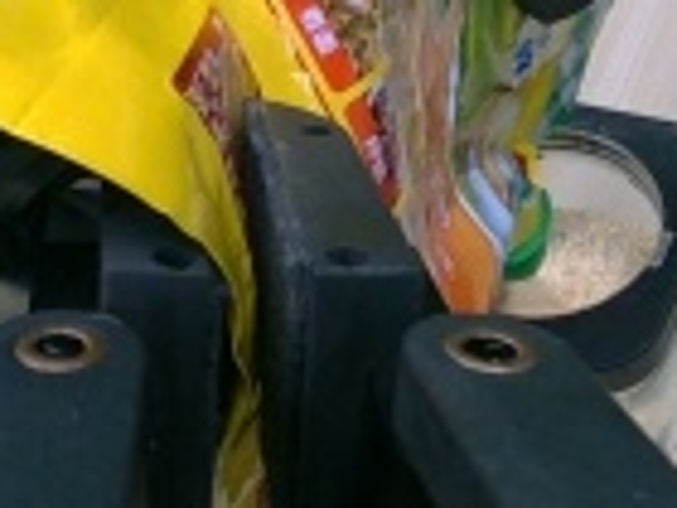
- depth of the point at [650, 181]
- Roughly 274 mm
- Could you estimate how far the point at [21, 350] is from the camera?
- Roughly 73 mm
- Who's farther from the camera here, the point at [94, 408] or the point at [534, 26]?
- The point at [534, 26]
